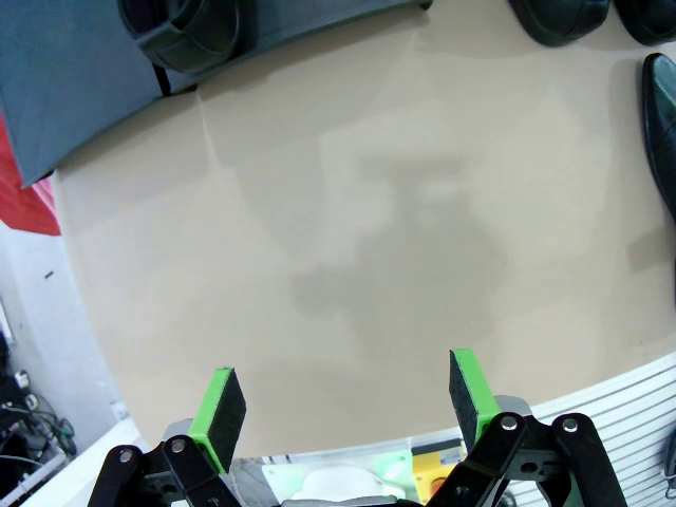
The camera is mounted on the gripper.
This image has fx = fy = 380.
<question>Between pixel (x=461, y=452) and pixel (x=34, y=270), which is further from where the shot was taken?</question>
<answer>Pixel (x=34, y=270)</answer>
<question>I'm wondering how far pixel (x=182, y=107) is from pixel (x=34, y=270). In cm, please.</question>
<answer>Around 190.3 centimeters</answer>
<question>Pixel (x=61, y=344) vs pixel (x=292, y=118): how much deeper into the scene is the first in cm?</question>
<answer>Around 129.5 centimeters</answer>
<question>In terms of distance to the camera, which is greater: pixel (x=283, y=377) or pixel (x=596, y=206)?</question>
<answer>Pixel (x=283, y=377)</answer>
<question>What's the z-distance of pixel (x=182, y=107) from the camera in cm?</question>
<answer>Around 33.1 centimeters</answer>
